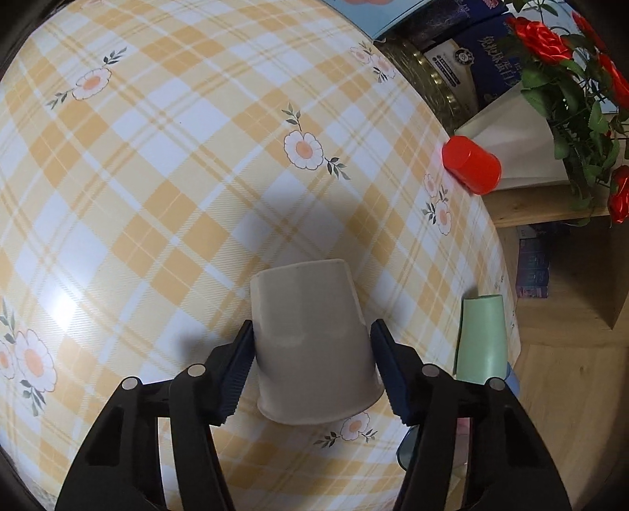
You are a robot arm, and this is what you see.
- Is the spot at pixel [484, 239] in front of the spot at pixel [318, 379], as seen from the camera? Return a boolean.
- false
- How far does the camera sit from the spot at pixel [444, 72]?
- 34.6 cm
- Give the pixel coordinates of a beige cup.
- [312, 342]
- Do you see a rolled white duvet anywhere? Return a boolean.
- false
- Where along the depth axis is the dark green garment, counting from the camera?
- I don't see the dark green garment anywhere in the frame.
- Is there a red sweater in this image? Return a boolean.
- false
